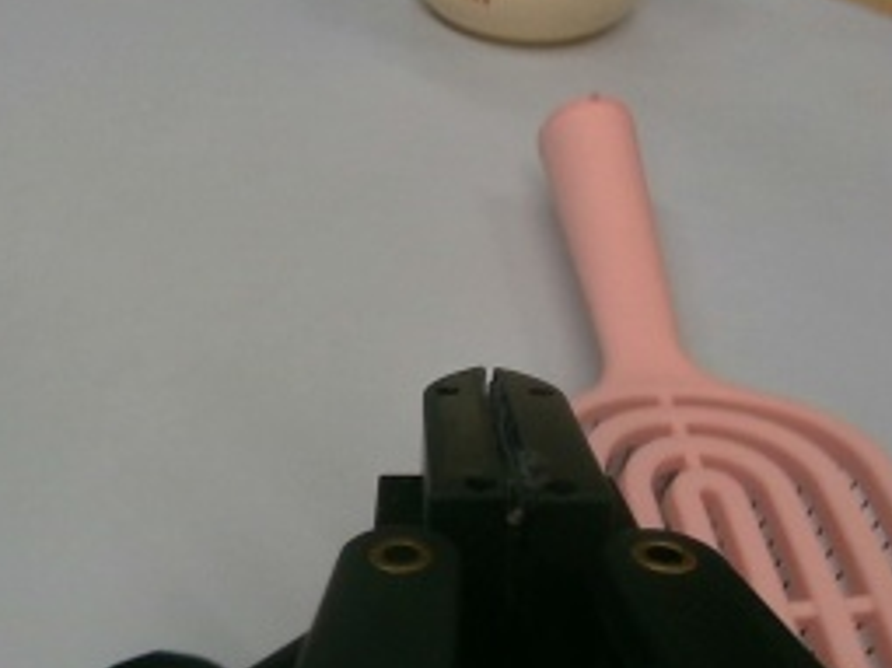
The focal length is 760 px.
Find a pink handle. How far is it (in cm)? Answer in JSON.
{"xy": [589, 145], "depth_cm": 22.4}
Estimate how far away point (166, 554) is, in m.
0.174
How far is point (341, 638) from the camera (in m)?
0.063
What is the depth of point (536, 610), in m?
0.078
